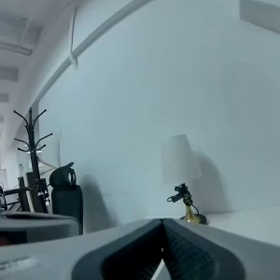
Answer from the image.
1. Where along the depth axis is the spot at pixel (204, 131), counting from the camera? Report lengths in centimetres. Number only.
59.8
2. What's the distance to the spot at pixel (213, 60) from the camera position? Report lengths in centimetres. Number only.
57.4
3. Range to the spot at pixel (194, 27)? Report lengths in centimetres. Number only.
62.6
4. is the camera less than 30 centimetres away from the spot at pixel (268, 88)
No
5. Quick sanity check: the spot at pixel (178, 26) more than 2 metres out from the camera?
No
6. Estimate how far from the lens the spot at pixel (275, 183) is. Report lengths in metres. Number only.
0.402
